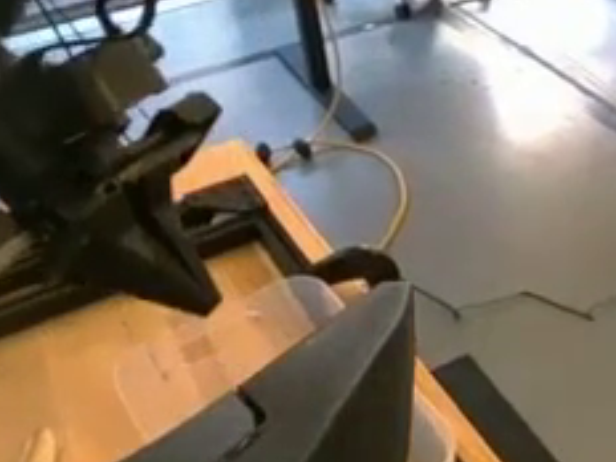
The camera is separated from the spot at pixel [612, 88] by 2.66 metres.
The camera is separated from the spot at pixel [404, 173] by 2.46 metres.
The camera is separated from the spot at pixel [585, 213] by 2.15 metres.
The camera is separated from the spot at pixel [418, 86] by 2.90 metres.
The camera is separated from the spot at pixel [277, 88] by 3.03 metres.
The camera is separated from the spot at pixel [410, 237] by 2.23 metres.
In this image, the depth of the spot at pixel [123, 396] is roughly 0.65 metres.
